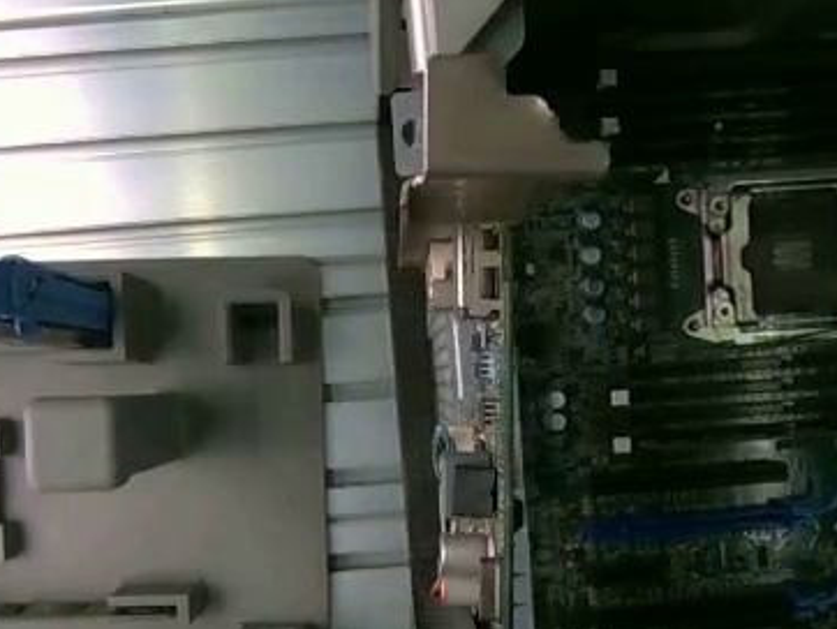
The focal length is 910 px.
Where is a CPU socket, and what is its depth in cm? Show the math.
Position in the image: (794, 237)
Endpoints: (787, 171), (797, 335)
Apparent size = sqrt((797 - 787)^2 + (335 - 171)^2) = 164 px
Real size ≈ 7.2 cm
Depth = focal length * real size / apparent size = 910 * 7.2 / 164 = 40.0 cm
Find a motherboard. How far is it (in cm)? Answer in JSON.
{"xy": [805, 338], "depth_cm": 40.4}
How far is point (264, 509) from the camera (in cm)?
42.2
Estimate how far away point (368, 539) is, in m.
0.428
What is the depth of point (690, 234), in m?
0.400
